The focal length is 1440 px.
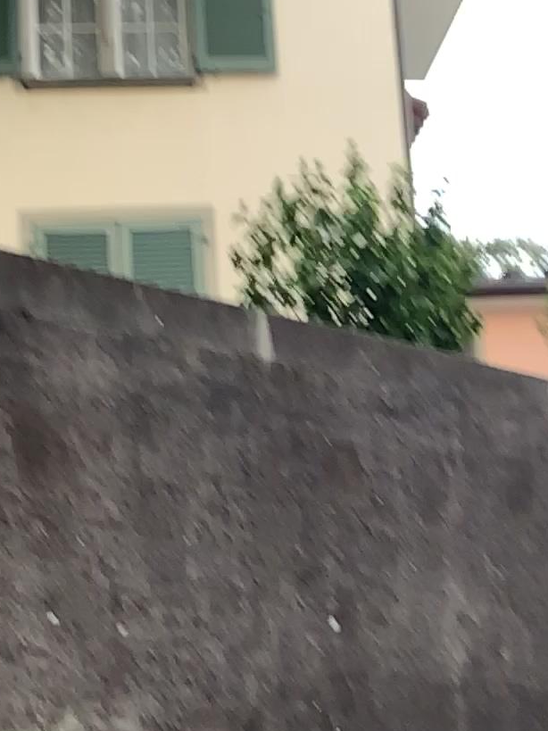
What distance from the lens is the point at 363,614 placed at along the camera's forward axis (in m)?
3.97

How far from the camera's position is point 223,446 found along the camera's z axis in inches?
146

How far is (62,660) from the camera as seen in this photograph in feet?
10.1

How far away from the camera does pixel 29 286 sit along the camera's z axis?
332 centimetres

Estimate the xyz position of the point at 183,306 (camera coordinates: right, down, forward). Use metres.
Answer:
(-0.23, -0.15, 3.72)

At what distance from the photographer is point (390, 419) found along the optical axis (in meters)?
4.36

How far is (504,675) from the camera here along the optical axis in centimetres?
442

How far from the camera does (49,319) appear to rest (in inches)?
131

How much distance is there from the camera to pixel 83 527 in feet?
10.7

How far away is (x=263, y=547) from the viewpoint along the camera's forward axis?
372 cm
